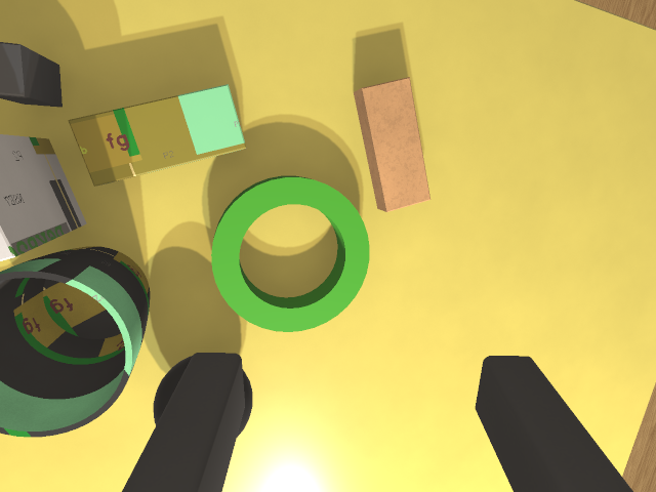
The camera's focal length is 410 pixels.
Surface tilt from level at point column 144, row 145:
0 deg
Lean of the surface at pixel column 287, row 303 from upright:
1 deg
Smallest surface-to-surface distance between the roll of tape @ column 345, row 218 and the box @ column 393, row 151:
2.0 centimeters
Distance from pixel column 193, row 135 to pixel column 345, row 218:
11.5 centimeters
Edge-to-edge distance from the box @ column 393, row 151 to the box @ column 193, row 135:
8.6 centimeters
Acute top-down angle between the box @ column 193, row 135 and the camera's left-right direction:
14 deg
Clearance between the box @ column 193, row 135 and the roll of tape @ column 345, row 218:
2.5 centimeters
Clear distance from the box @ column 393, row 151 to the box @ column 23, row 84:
19.0 centimeters
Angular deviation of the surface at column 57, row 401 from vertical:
3 deg
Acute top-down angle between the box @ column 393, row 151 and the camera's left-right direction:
76 deg
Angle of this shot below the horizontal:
72 deg
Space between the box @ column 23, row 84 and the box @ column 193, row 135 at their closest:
1.4 centimeters
